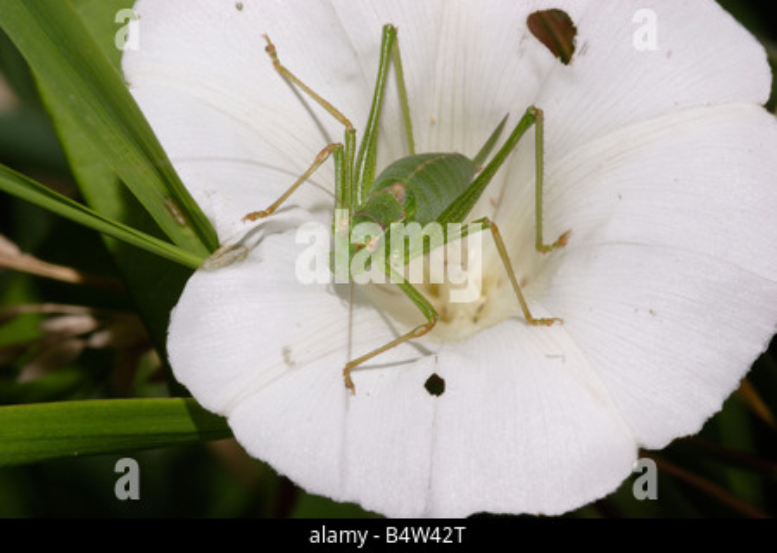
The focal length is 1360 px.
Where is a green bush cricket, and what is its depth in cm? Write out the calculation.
Pixel: (413, 187)
Edges: (265, 35), (558, 322)
Apparent size = sqrt((558 - 265)^2 + (322 - 35)^2) = 410 px
True size: about 3.7 cm
Depth = focal length * true size / apparent size = 1360 * 3.7 / 410 = 12.3 cm
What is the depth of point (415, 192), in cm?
12.1
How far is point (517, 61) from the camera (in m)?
0.12
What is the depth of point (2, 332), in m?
0.14
